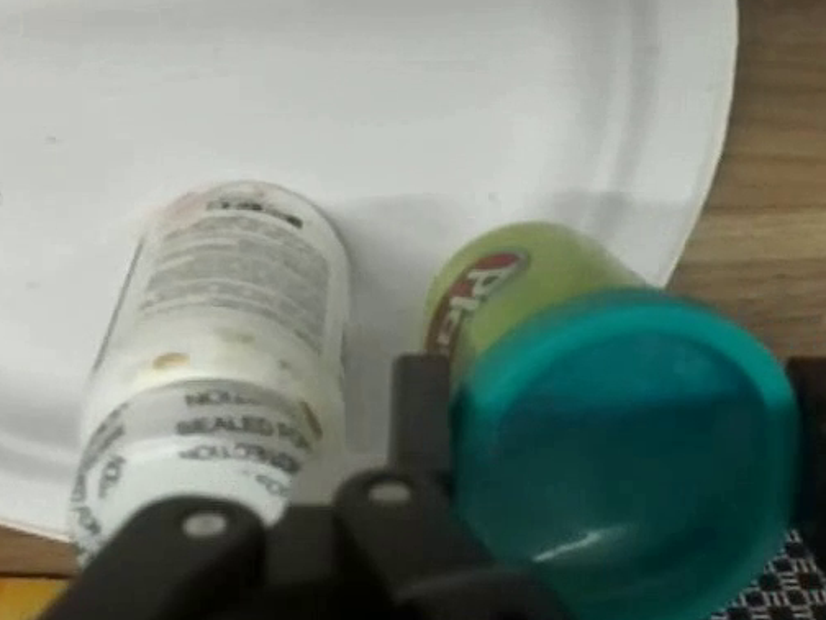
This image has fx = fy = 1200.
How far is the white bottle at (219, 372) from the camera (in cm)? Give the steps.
Real size ≈ 4.0 cm
Edges: (96, 367), (341, 377)
Size in the image = √((341 − 96)² + (377 − 367)²) = 245 px
Distance = focal length × real size ÷ size in the image = 1200 × 4.0 ÷ 245 = 19.6 cm
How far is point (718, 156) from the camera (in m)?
0.25
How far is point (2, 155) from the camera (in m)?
0.24
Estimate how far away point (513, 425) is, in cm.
16.2
